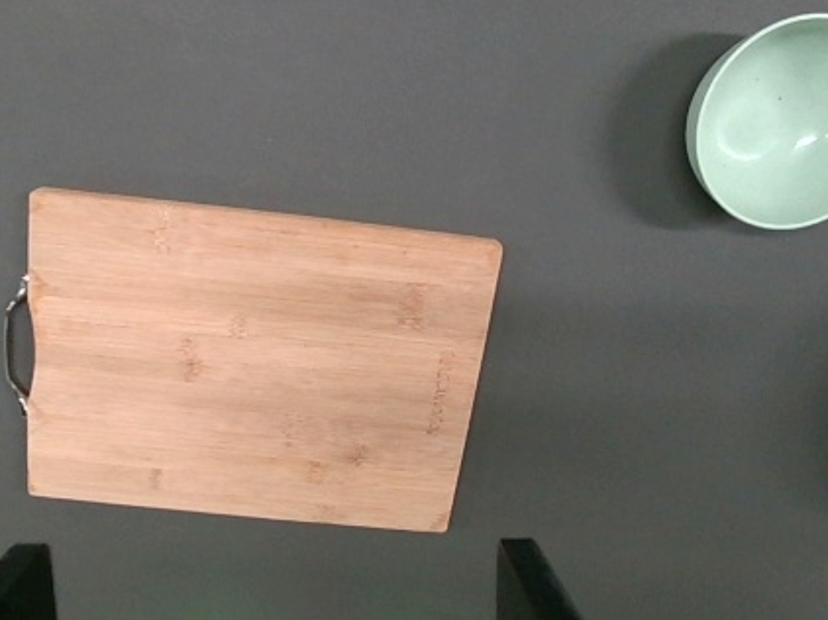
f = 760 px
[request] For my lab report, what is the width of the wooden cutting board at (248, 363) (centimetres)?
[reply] about 32.6 cm
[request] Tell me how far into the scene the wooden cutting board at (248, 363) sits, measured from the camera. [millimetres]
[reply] about 561 mm
